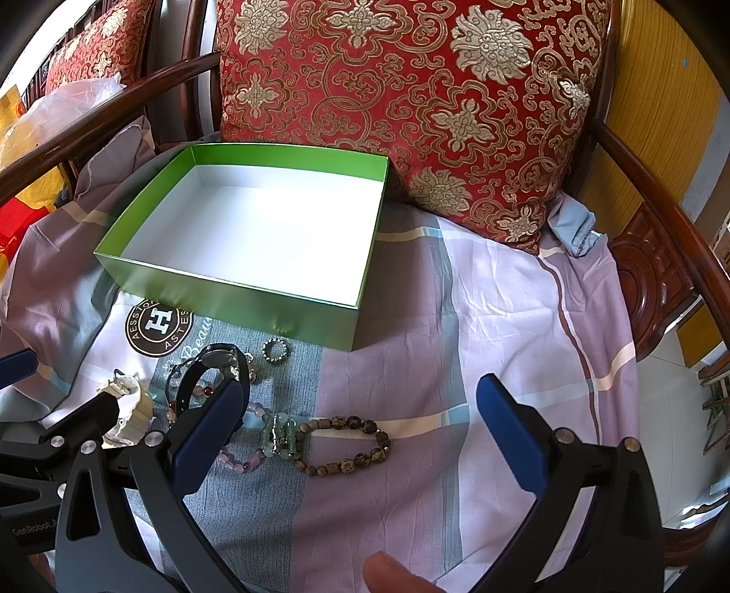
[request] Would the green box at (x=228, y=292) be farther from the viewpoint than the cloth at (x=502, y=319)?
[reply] Nope.
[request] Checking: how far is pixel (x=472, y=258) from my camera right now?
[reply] About 30.5 cm.
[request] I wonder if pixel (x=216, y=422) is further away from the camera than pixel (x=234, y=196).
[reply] Nope.
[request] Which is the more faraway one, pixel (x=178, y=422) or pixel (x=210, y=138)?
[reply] Pixel (x=210, y=138).
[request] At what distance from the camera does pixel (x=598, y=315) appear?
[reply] About 24.1 cm.
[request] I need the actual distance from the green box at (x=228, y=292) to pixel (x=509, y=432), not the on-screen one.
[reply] About 19.5 cm.
